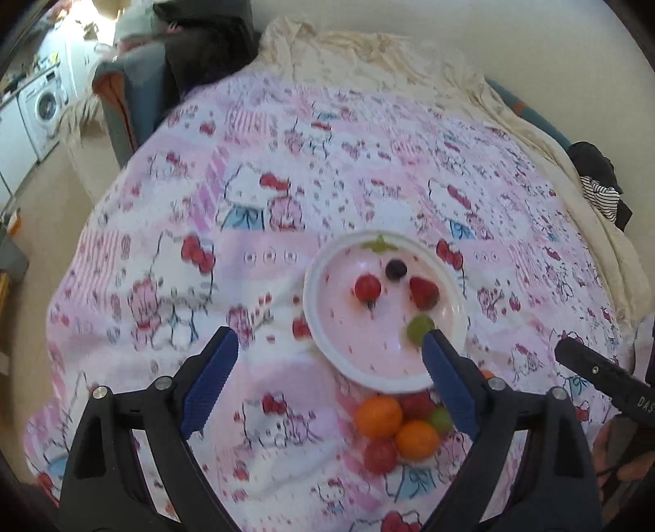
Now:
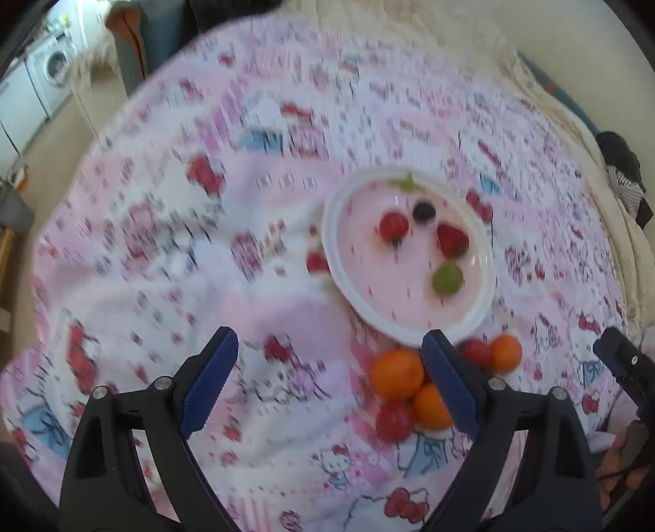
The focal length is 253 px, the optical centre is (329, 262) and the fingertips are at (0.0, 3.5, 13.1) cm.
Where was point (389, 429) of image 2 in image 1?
[377, 463]
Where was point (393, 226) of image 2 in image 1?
[366, 290]
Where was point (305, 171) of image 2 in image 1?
[285, 245]
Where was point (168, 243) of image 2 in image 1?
[172, 317]
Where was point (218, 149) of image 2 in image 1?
[206, 228]
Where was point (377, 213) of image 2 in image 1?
[352, 278]
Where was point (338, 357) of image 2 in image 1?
[326, 407]
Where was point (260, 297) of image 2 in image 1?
[254, 362]
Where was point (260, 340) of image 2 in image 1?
[258, 398]
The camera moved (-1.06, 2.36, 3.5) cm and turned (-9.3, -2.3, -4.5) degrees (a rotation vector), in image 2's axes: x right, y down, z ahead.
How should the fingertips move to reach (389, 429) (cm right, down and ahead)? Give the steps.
Same point in image 1: (377, 463)
Lens distortion: too large to triangulate
Depth: about 15.1 cm
Right of the camera: about 4.4 cm
Down from the camera: about 12.2 cm
Offset = (right, down, depth) - fingertips = (4.4, 12.2, 15.1) - (0.0, 3.5, 13.1) = (4.4, 8.7, 2.0) cm
Is that point where the fingertips would close? no
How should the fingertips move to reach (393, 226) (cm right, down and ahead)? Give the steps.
Same point in image 1: (366, 290)
Lens distortion: small
With the camera's turn undone = (366, 290) rotated by (9.3, 2.3, 4.5) degrees = (376, 252)
Disparity in y = 252 - 226 = 26 px
Pixels from centre = 252 - 262 = -10 px
Depth = (focal length * move down - pixels from centre * move ahead) / disparity = (253 * 2.36 - (-10) * 3.5) / 26 = (597.08 - (-35)) / 26 = 632.08 / 26 = 24.3 cm
Right of the camera: about 6.3 cm
Down from the camera: about -3.5 cm
Offset = (right, down, depth) - fingertips = (6.3, -3.5, 24.3) - (0.0, 3.5, 13.1) = (6.3, -7.0, 11.2) cm
Is that point where the fingertips would close? no
